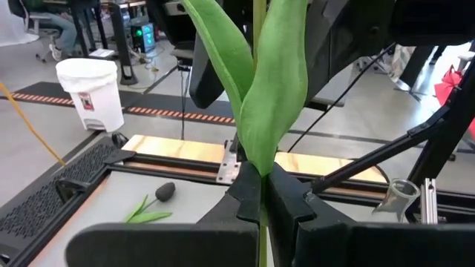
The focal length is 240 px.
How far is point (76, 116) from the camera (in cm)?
254.2
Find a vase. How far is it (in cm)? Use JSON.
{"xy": [403, 193], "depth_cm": 41.2}
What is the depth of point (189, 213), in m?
0.51
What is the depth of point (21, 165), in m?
1.87
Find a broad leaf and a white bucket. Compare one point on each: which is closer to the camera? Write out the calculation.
Broad leaf: at (147, 217), depth: about 49.9 cm
White bucket: at (86, 74), depth: about 196.8 cm
Comparison: 49.9 < 196.8
Closer: broad leaf
